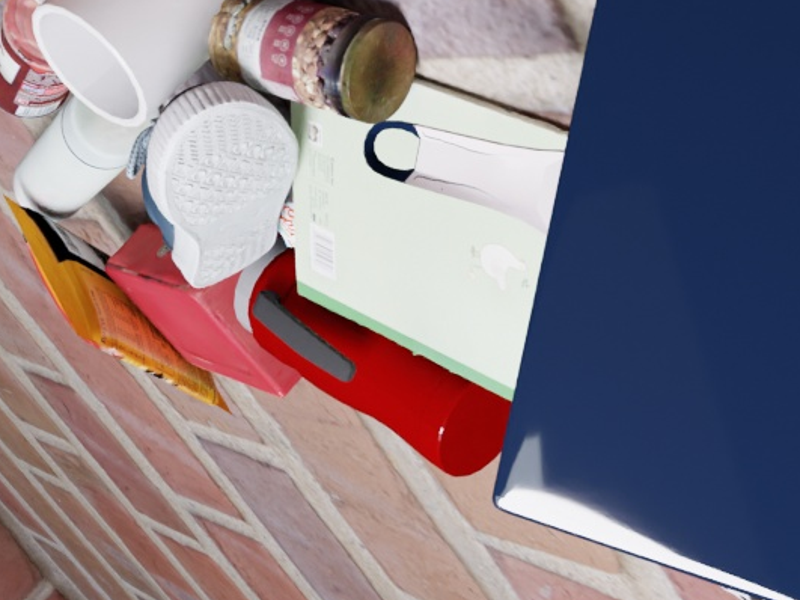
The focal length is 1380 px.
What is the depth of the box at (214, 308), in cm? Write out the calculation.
Edges: (109, 258), (300, 378)
True size across the line of sight ≈ 17.3 cm
Size in pixels = √((300 − 109)² + (378 − 258)²) = 226 px
Distance = focal length × true size / size in pixels = 1380 × 17.3 / 226 = 105.6 cm
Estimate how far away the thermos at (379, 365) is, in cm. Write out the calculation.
Edges: (241, 276), (498, 454)
True size across the line of sight ≈ 20.2 cm
Size in pixels = √((498 − 241)² + (454 − 276)²) = 313 px
Distance = focal length × true size / size in pixels = 1380 × 20.2 / 313 = 89.1 cm
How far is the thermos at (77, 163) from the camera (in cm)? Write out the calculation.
Edges: (104, 118), (39, 212)
True size across the line of sight ≈ 8.9 cm
Size in pixels = √((104 − 39)² + (212 − 118)²) = 114 px
Distance = focal length × true size / size in pixels = 1380 × 8.9 / 114 = 107.7 cm
